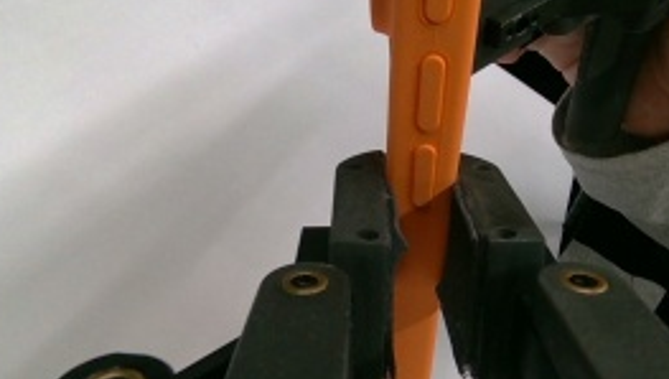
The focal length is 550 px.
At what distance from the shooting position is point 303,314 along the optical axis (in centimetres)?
6.8

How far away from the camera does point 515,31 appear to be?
0.15 metres

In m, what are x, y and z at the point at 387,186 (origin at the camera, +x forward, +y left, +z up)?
(0.097, -0.010, 0.000)

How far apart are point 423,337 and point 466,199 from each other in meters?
0.04

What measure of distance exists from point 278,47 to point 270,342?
32.3 centimetres

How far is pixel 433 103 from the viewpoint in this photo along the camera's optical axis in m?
0.09

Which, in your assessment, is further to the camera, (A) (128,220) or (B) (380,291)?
(A) (128,220)

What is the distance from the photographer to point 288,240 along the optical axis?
0.27m

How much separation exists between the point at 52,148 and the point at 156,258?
6.6 cm

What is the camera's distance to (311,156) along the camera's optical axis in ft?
1.02

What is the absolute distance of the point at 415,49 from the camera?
0.279 ft

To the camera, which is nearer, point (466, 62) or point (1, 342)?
point (466, 62)

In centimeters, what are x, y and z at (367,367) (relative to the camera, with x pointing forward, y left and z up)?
(8.4, -0.5, -2.7)

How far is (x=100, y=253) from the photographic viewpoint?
0.22 meters

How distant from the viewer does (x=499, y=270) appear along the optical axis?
8.0 cm

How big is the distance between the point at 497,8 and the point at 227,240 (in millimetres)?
156

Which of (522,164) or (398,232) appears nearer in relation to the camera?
(398,232)

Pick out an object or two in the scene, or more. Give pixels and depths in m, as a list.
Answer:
- case (426, 136): 0.093 m
